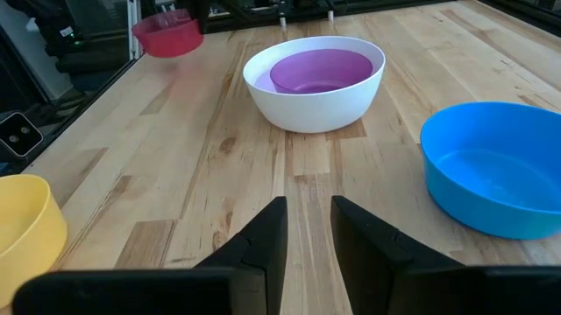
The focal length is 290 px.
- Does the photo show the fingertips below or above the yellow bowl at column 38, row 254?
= Above
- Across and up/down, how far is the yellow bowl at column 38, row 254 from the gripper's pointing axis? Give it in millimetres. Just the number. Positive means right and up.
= [-198, -89]
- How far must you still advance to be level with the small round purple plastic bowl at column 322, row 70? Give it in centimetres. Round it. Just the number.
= 32
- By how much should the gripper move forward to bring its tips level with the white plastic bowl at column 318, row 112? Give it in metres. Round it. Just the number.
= 0.20
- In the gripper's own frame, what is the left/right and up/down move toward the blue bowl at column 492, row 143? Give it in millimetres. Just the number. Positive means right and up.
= [179, -21]
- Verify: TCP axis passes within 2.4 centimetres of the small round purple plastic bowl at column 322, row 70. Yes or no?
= No
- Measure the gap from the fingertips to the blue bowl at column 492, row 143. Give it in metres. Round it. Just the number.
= 0.23
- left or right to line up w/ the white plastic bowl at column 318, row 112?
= right
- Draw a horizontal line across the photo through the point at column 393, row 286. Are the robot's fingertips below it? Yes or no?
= No
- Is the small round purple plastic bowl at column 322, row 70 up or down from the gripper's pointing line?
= up
